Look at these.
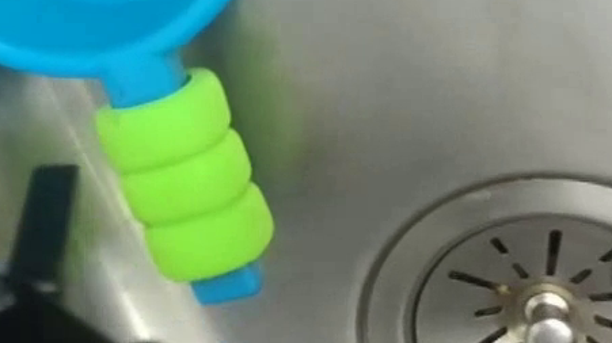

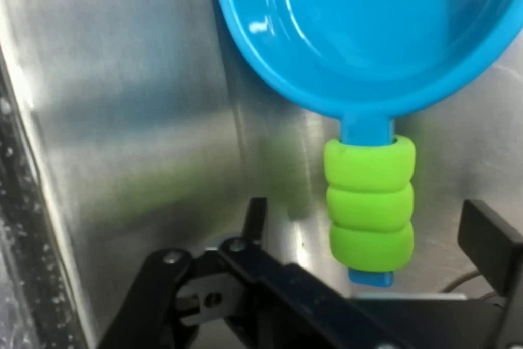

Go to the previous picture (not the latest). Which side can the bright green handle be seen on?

left

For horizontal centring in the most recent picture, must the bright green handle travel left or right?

left

